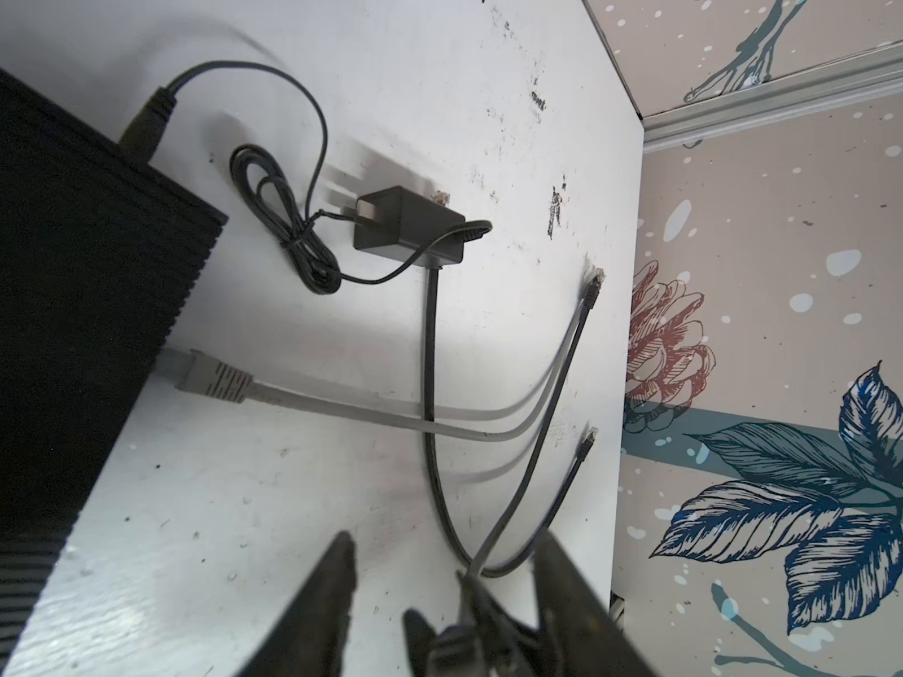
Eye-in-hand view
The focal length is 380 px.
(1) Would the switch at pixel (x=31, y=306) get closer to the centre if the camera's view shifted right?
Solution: no
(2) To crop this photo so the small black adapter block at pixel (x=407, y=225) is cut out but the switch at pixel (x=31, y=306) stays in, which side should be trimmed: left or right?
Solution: right
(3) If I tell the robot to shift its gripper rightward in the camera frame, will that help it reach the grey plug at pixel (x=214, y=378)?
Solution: no
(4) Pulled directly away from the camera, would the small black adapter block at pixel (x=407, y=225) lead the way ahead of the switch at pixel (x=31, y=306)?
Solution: yes
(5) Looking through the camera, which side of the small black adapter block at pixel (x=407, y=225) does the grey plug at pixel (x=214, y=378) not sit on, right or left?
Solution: right
